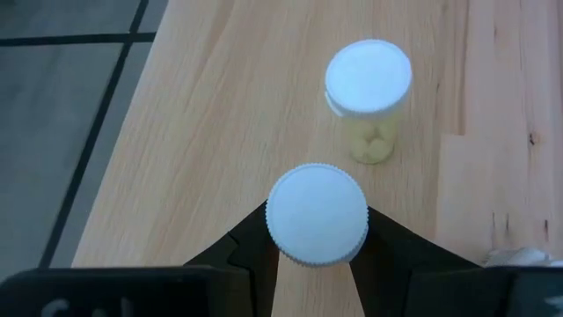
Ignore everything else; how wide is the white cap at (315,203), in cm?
Close to 2.5 cm.
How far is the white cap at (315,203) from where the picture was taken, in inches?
2.8 in from the camera.
